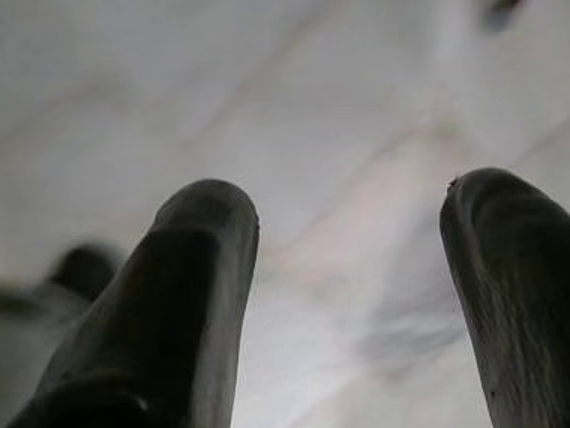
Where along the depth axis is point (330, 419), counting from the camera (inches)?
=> 25.4 in
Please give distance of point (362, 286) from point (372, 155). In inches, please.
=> 5.5 in
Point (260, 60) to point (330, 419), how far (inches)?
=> 15.0 in
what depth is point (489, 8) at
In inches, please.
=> 28.0 in
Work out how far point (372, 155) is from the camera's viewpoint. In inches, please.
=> 25.2 in
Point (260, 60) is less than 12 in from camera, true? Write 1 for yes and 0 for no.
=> 0
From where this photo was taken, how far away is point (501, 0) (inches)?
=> 28.3 in
